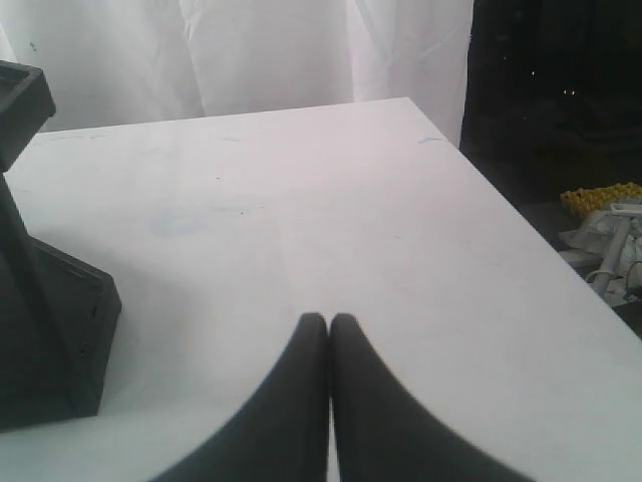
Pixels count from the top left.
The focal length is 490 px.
For my depth test, please say which of the white table @ [352, 200] and the point at [624, 37] is the farther object. point at [624, 37]
Of the two, the point at [496, 258] and the point at [605, 239], which is closest to the camera? point at [496, 258]
Depth to the point at [74, 214], please. Use cm. Just the number. 49.5
